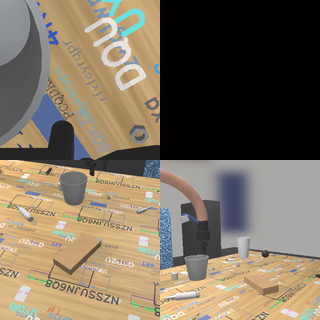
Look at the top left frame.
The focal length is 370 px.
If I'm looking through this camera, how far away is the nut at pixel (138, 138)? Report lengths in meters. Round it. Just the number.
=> 0.22
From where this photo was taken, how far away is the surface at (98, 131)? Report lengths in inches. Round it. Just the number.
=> 9
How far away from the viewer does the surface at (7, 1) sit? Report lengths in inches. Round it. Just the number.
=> 8
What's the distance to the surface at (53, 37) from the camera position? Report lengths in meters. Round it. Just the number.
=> 0.20
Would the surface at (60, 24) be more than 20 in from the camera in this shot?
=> no
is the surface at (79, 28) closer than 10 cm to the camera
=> no
